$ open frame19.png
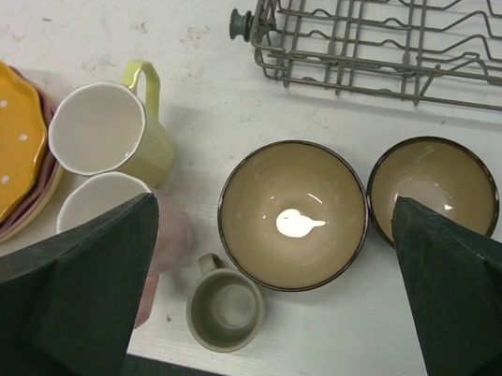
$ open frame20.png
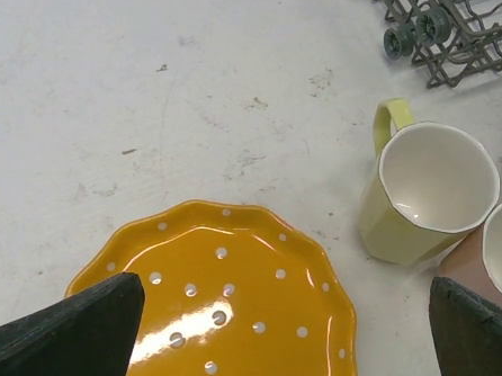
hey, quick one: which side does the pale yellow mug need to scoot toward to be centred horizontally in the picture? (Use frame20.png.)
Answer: left
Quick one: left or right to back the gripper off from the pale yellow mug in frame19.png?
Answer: right
